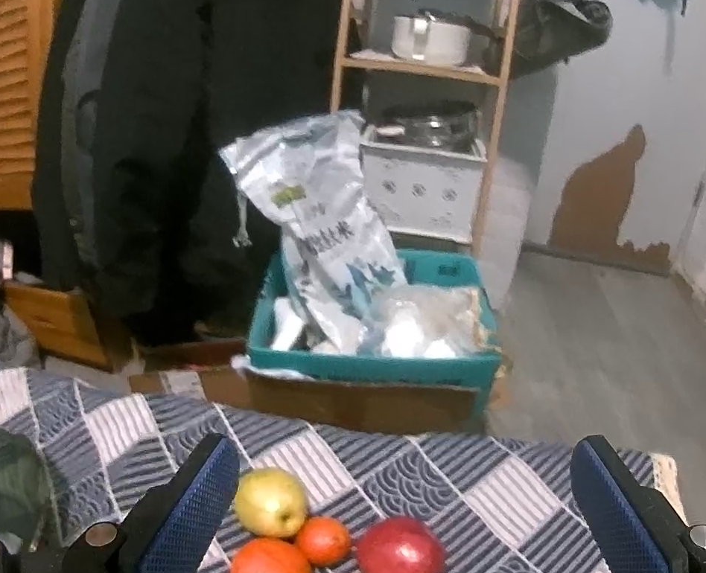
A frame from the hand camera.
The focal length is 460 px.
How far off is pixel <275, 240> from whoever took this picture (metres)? about 0.753 m
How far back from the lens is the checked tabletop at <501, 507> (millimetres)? about 388 mm
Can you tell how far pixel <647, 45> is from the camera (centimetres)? about 118.0 cm
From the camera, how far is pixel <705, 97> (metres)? about 1.209 m
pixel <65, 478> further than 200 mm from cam yes
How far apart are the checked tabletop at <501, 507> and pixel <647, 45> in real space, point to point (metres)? about 1.570 m
